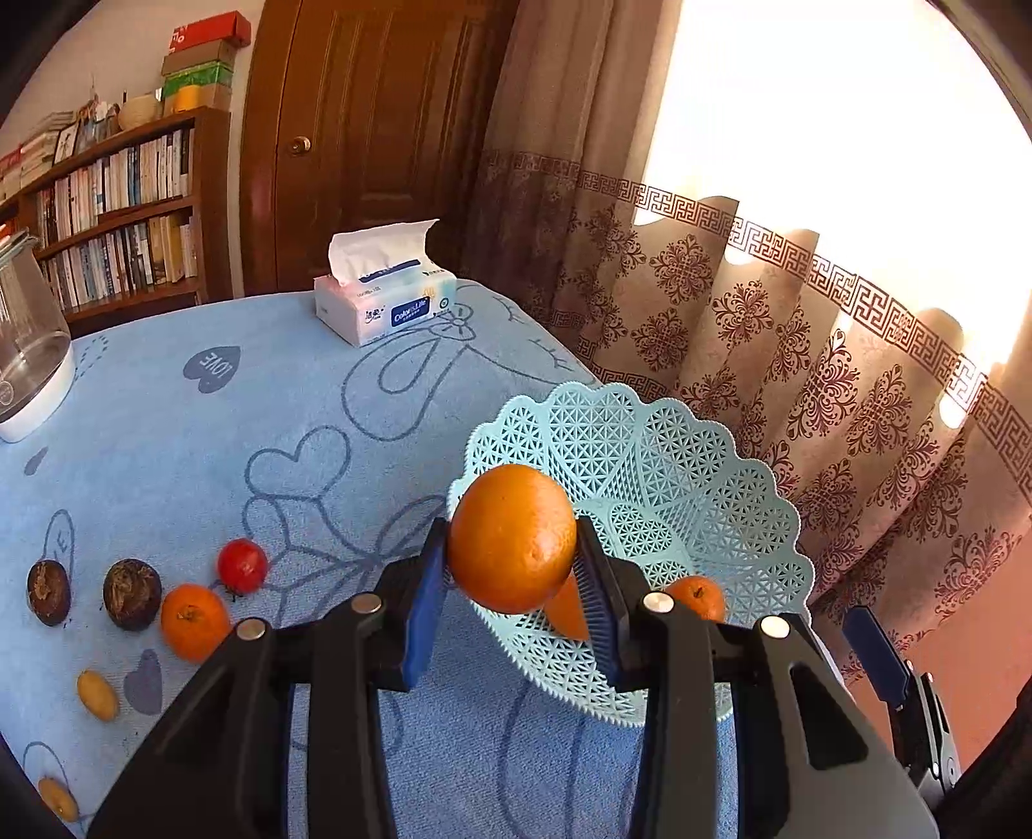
With y pointing up, when moving the mouse from the tissue pack at (385,301) to the tomato at (242,565), is the vertical offset positive or negative? Answer: Negative
Should a centred tool travel away from or towards the left side of the frame to grab the tomato at (242,565)? Answer: Towards
Looking through the camera, which side of the large orange at (512,540) does the tomato at (242,565) not sit on, right or left? Answer: Right
If the gripper always grabs whichever remaining object is closest to the camera, would it grab the large orange at (512,540) later than the tomato at (242,565)? Answer: No
